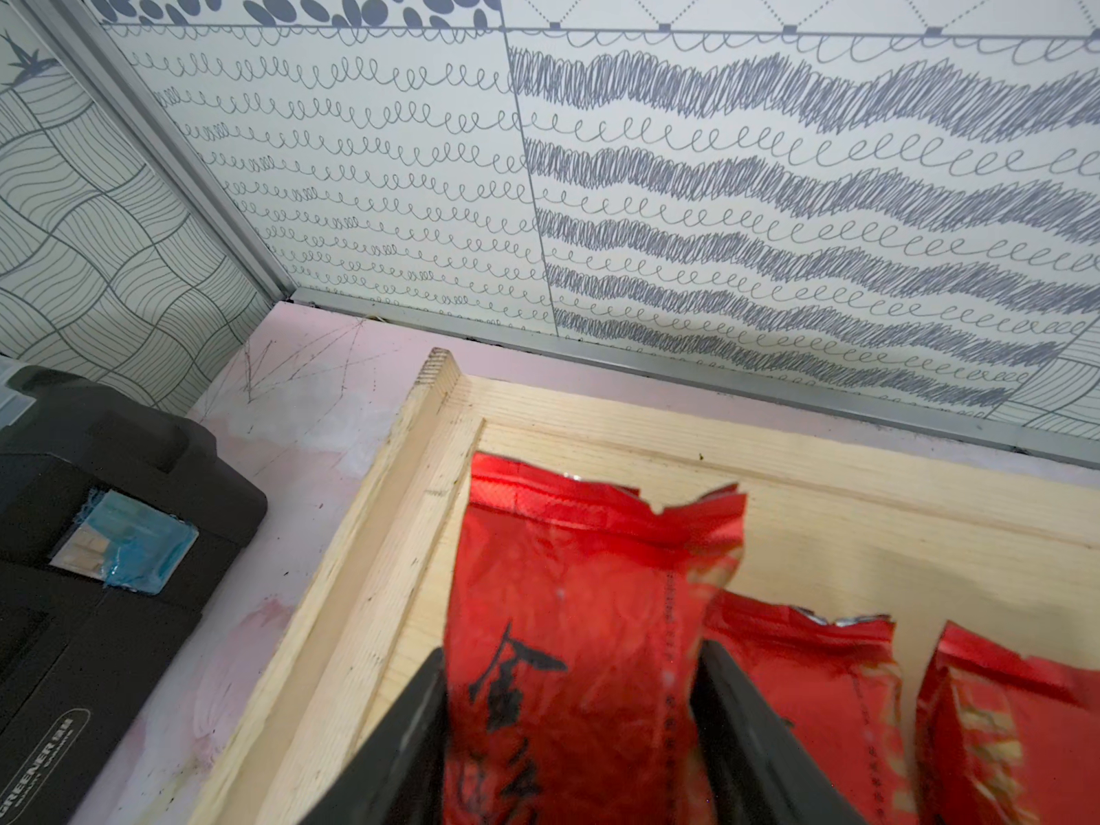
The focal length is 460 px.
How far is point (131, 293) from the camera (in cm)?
47.3
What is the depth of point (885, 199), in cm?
30.0
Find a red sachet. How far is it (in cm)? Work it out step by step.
Location: (588, 579)
Opposite edges: (445, 637), (696, 664)
Apparent span = √((696 - 445)² + (664 - 637)²) = 252 px
Real span ≈ 4.2 cm
Distance = focal length · real span / apparent span = 460 · 4.2 / 252 = 7.7 cm
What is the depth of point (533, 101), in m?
0.327
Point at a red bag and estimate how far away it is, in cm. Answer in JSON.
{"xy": [822, 672], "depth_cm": 11.9}
